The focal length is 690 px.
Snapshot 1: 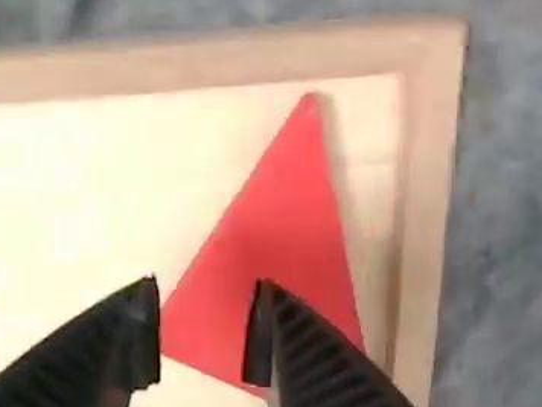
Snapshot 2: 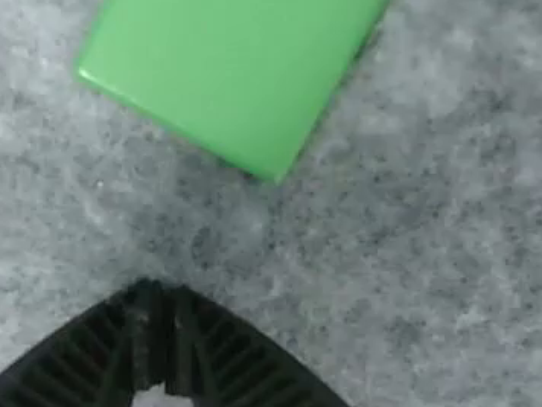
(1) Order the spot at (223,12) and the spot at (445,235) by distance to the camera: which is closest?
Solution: spot at (223,12)
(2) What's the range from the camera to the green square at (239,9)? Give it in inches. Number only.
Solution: 3.7
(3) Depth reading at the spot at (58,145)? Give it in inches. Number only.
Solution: 4.2
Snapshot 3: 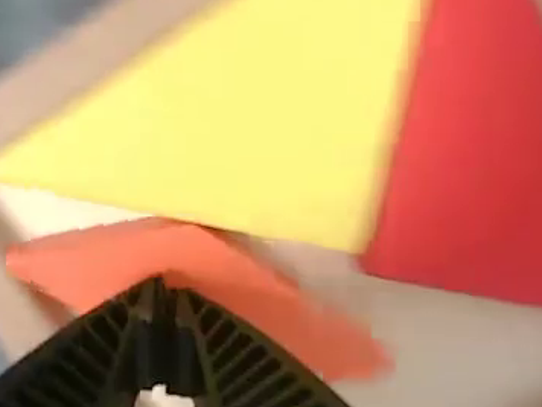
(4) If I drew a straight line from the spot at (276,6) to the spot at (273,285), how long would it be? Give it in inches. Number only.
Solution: 1.9
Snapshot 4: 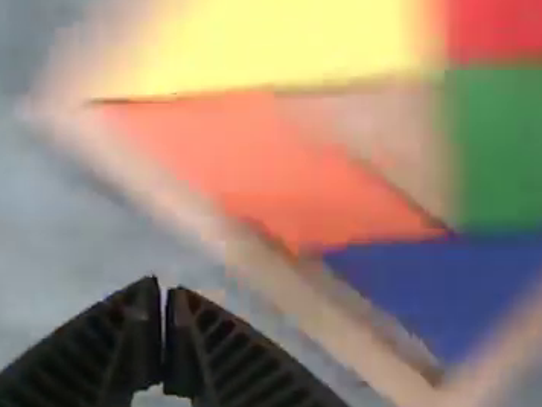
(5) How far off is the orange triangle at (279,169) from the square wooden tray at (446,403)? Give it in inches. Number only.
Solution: 2.9
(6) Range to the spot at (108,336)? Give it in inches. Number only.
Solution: 4.2
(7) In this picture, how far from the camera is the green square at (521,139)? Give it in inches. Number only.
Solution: 6.3
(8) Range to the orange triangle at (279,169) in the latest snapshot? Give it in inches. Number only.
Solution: 6.1
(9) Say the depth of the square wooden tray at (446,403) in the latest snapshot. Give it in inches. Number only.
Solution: 7.0
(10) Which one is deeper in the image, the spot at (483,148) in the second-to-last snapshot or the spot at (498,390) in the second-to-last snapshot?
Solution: spot at (498,390) in the second-to-last snapshot
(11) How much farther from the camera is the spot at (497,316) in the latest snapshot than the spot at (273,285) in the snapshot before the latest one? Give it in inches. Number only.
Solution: 1.9
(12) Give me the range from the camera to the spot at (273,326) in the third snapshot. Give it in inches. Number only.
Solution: 5.1
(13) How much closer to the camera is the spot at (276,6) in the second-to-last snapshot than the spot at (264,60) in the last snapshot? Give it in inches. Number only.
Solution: 1.3
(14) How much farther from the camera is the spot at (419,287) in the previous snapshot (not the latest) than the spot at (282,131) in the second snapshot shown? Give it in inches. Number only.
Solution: 1.5
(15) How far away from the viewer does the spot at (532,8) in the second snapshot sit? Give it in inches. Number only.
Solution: 4.3
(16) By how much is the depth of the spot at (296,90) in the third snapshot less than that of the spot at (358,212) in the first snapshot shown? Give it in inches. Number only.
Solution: 1.9
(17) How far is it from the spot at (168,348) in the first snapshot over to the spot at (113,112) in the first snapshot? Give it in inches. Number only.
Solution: 2.3
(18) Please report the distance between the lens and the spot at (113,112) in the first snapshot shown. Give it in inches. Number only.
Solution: 5.8
